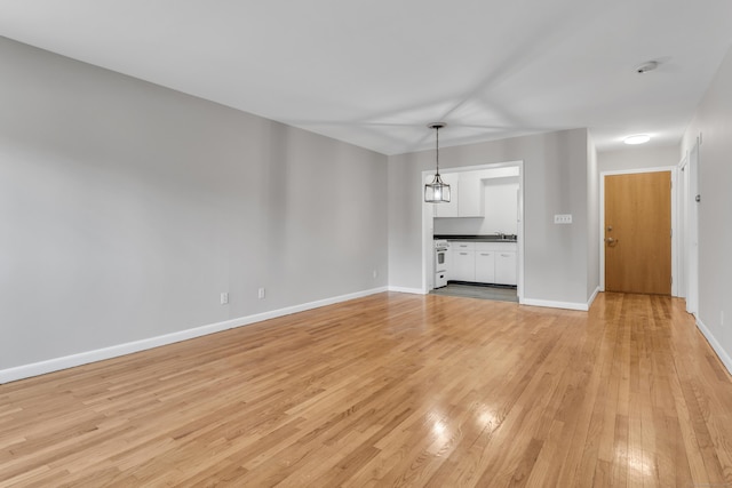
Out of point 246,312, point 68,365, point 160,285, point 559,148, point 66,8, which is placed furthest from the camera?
point 559,148

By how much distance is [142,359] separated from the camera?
322 centimetres

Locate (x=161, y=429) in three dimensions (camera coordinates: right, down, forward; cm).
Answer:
(-113, 102, 206)

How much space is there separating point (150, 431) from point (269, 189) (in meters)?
3.16

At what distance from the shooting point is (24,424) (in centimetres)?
212

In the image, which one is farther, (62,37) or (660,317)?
(660,317)

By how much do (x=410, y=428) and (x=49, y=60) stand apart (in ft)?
12.4

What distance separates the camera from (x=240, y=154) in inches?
171

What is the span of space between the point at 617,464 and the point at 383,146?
5.33 m

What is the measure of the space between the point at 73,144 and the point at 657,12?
439 centimetres

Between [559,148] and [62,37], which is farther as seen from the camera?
[559,148]

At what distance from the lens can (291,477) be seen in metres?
1.62

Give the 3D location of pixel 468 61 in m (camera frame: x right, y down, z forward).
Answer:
(0.85, -1.52, 3.09)

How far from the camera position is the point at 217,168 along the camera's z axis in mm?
4094

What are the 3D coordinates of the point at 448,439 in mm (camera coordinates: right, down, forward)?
(427, 1007, 1918)

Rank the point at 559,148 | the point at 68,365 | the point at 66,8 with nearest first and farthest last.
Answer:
the point at 66,8
the point at 68,365
the point at 559,148

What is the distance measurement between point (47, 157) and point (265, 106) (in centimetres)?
209

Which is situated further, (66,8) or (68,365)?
(68,365)

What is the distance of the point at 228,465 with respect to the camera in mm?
1713

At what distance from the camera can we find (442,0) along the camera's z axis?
2.32m

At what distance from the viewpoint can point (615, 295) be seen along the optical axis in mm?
6328

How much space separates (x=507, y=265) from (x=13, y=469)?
6.93m

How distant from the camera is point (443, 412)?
221 cm
